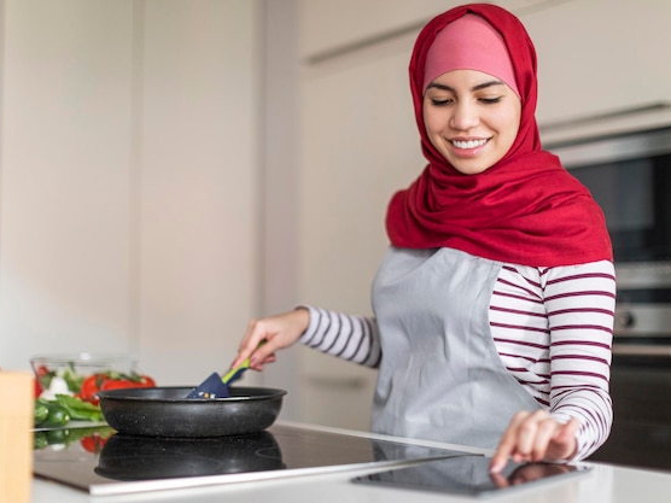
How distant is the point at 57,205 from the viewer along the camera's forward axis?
2551 mm

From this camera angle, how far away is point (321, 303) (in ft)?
8.60

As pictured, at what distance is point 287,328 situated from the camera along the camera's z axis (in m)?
1.34

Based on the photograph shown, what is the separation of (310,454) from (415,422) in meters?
0.30

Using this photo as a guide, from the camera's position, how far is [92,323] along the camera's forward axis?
2630 millimetres

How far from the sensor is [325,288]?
2595 mm

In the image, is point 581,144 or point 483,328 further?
point 581,144

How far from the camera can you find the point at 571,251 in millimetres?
1117

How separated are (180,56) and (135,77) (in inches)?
7.2

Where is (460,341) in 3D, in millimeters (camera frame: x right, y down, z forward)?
(170, 123, 1183)

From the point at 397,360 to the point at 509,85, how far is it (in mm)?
433

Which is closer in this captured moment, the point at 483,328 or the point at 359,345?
the point at 483,328

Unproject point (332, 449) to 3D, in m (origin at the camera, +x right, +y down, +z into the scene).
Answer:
(0.00, 0.22, 0.99)

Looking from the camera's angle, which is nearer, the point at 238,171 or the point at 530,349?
the point at 530,349

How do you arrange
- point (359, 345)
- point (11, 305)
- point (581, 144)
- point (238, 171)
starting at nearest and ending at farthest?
point (359, 345) < point (581, 144) < point (11, 305) < point (238, 171)

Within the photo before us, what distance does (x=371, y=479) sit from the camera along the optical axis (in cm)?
79

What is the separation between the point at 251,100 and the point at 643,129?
1.40 m

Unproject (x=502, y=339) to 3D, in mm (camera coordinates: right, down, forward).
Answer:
(223, 118, 1161)

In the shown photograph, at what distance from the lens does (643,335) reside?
6.29 feet

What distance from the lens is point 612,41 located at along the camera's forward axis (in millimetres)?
1936

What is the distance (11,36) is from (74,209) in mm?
514

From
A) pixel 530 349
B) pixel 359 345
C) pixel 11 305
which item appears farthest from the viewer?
pixel 11 305

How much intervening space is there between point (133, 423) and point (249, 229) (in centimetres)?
189
